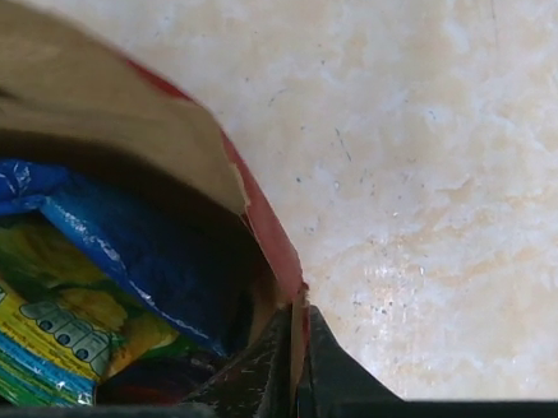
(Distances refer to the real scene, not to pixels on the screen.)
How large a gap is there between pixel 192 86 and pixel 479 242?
226 mm

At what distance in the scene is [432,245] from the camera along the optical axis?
0.344 m

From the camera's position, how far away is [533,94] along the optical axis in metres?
0.349

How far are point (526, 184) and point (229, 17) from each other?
236 millimetres

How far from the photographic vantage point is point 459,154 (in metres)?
0.347

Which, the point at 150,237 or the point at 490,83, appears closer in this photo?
the point at 150,237

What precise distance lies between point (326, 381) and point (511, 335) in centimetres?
30.9

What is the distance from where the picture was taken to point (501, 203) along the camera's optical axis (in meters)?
0.346

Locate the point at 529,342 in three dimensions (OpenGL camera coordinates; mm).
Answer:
(180, -96, -342)

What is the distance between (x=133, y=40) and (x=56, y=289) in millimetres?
211

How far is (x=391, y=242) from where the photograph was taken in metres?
0.344

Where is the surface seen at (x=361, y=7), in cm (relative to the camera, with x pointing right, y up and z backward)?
(5.7, 13.8, -35.0)

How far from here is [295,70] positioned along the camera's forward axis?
0.347 m

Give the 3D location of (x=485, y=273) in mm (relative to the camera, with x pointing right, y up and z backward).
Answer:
(147, -46, -344)

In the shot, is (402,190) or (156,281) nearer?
(156,281)

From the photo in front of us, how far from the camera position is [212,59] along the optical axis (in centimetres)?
34.7

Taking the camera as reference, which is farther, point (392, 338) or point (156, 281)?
point (392, 338)

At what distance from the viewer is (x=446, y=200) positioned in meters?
0.345

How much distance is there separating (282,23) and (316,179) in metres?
0.107

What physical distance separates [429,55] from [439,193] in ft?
0.314

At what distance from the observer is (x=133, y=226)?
0.607 feet
